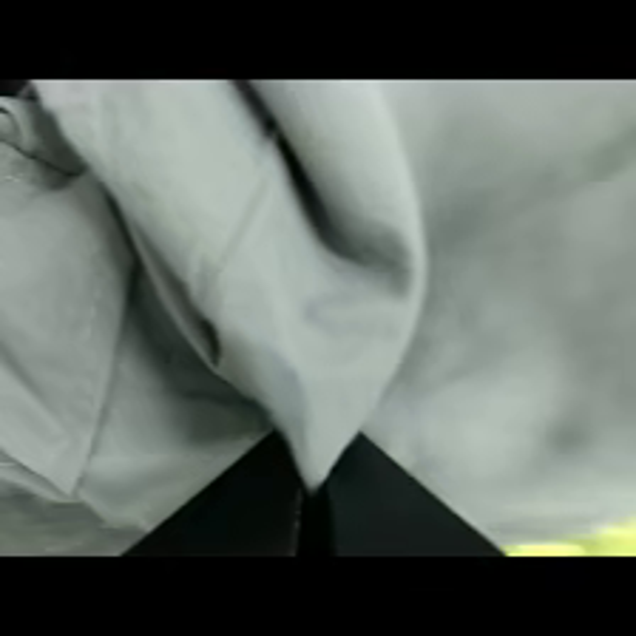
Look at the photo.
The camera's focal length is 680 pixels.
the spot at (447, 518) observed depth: 0.117 m
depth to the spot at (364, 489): 0.127 m
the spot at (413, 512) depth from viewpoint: 0.118 m
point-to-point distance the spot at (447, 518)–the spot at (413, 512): 0.006 m
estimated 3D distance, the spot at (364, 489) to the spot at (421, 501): 0.011 m
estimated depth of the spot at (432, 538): 0.111 m
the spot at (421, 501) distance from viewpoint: 0.123 m
